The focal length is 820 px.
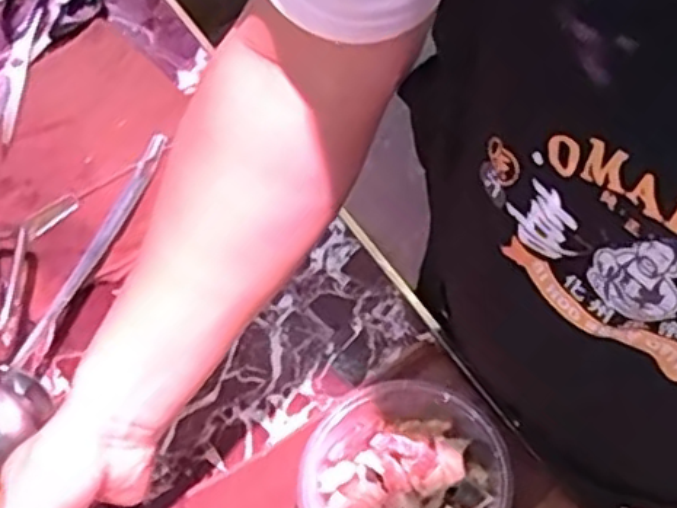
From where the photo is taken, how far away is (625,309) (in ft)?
1.074

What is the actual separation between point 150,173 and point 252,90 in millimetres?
343

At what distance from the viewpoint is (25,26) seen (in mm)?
885

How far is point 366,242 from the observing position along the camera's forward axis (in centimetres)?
72.2

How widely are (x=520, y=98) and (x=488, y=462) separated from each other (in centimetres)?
31.8

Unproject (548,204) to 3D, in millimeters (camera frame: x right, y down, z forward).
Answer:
(84, -20, 326)

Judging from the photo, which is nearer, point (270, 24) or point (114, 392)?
point (270, 24)

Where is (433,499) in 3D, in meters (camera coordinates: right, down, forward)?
(0.064, 0.165, 0.541)

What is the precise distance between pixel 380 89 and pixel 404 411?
0.247 meters

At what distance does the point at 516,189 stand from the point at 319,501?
0.978 feet

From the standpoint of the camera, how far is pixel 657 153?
0.266 m

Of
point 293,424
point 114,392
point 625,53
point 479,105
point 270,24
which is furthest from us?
point 293,424

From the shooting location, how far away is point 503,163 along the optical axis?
33.8cm

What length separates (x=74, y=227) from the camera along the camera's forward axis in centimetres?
74.4

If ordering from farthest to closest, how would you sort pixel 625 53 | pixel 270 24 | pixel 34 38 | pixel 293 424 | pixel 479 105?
1. pixel 34 38
2. pixel 293 424
3. pixel 270 24
4. pixel 479 105
5. pixel 625 53

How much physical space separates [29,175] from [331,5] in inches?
19.92

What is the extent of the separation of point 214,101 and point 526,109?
189mm

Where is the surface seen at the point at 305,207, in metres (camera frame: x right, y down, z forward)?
(-0.018, -0.026, 0.461)

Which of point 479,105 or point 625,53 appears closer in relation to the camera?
point 625,53

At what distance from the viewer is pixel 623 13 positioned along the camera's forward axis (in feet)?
0.835

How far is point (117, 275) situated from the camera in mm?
719

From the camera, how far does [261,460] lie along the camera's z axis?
2.021 ft

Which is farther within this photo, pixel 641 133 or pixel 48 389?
pixel 48 389
